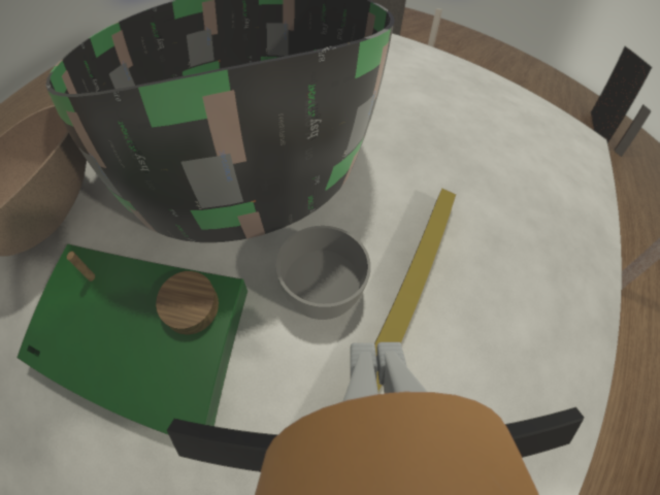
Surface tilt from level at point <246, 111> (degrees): 88 degrees
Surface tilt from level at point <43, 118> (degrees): 88 degrees
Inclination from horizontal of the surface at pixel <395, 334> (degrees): 0 degrees
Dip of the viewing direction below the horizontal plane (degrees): 55 degrees
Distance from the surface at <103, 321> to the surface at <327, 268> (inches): 6 inches
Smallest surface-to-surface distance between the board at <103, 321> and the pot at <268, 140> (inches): 1 inch
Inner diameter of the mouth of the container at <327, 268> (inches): 2 inches
